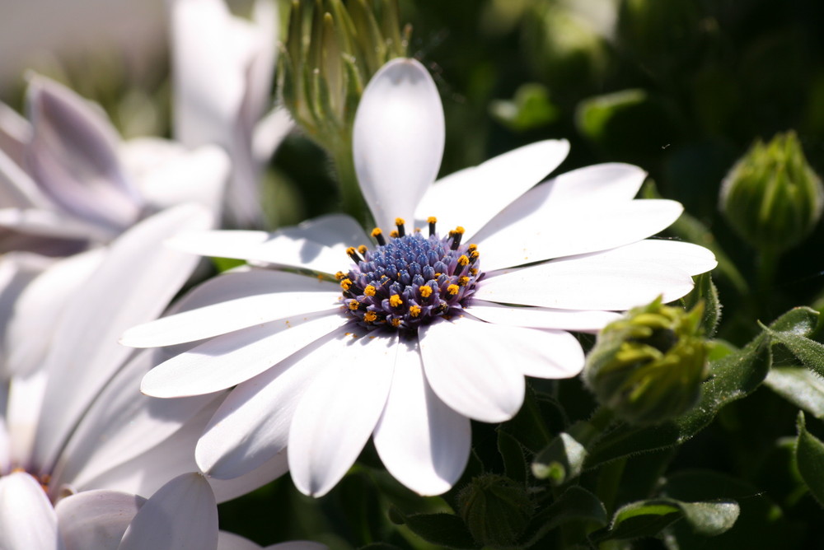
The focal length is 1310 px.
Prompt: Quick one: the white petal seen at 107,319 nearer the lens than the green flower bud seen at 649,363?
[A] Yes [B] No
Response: B

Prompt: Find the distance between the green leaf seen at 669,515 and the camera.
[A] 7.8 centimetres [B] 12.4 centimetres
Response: B

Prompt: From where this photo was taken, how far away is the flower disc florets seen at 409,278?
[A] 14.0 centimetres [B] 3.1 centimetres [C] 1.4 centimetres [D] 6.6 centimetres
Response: A

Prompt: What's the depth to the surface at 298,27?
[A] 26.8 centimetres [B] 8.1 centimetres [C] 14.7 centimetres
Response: C

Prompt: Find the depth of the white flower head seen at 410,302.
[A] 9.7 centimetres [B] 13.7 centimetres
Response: B

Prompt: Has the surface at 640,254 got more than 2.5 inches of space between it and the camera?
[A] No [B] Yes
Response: B

